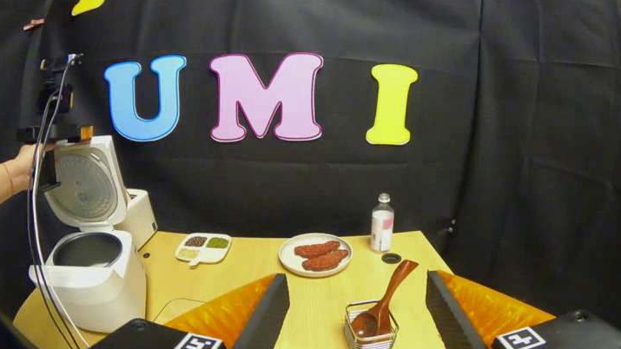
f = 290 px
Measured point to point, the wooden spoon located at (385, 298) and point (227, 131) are 27.4 inches apart.
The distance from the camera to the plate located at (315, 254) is 28.8 inches.
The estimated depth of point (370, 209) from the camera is 37.9 inches.
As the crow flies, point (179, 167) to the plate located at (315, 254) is 21.7 inches.
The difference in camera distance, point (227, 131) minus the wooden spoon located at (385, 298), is 17.3 inches.
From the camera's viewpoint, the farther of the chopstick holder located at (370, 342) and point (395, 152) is point (395, 152).
